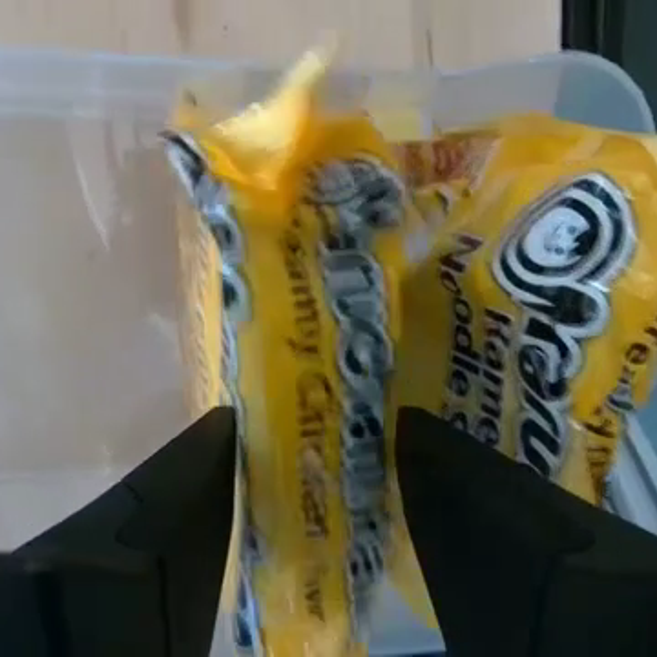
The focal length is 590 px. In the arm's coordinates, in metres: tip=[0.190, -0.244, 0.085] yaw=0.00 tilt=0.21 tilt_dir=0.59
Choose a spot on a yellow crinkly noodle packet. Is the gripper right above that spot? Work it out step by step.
Yellow crinkly noodle packet: pixel (303, 365)
Spot straight below the gripper: (324, 436)
Gap right in the image ≈ -0.007 m
Gap up in the image ≈ 0.017 m
Image right, in the arm's axes = (cos(yaw), sin(yaw)) = (cos(0.00), sin(0.00)) = (1.000, 0.000)
Image up, in the arm's axes = (-sin(yaw), cos(yaw)) = (0.000, 1.000)
Move = gap right × image right + gap up × image up = -0.007 × (1.000, 0.000) + 0.017 × (0.000, 1.000) = (-0.007, 0.017) m
New position = tip + move = (0.190, -0.244) + (-0.007, 0.017) = (0.183, -0.227) m
Length of the move = √((-0.007)² + 0.017²) = 0.018 m
Lined up (within 0.02 m)? 0.018 < 0.02, so yes
